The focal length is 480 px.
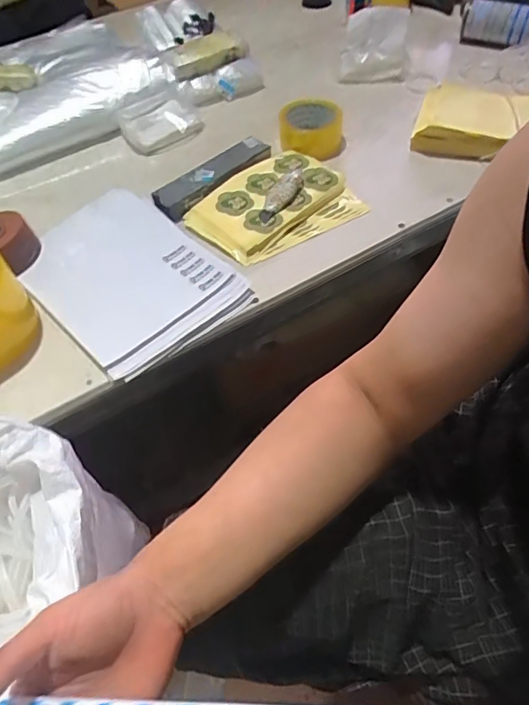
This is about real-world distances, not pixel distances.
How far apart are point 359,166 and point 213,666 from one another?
70.1 cm

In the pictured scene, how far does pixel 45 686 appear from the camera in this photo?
298 mm

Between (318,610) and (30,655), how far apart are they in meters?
0.24

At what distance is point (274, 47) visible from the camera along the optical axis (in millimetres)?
977

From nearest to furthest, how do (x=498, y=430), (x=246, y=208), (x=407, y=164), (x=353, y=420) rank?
(x=353, y=420) → (x=498, y=430) → (x=246, y=208) → (x=407, y=164)

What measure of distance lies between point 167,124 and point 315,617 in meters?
0.77

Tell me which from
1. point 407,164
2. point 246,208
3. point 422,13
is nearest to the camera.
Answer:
point 246,208

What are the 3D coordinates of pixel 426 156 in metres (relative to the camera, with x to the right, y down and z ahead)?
(0.256, -0.310, 0.763)

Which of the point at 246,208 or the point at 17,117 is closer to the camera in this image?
the point at 246,208

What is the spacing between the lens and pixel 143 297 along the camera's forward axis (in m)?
0.77

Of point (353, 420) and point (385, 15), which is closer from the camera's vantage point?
point (353, 420)

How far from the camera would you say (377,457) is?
0.39 meters

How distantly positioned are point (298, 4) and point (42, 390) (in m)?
1.07

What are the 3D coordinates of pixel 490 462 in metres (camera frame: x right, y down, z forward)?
(0.194, 0.094, 0.415)

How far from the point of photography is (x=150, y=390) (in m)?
0.62

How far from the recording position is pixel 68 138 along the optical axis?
2.738 ft

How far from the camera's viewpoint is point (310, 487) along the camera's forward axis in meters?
0.36

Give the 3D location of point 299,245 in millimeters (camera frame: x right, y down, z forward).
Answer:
(48, -149, 673)

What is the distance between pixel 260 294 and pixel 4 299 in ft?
1.03

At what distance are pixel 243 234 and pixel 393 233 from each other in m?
0.21

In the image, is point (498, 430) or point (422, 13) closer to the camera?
point (498, 430)

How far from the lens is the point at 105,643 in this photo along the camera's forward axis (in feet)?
0.97

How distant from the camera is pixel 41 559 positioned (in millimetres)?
372
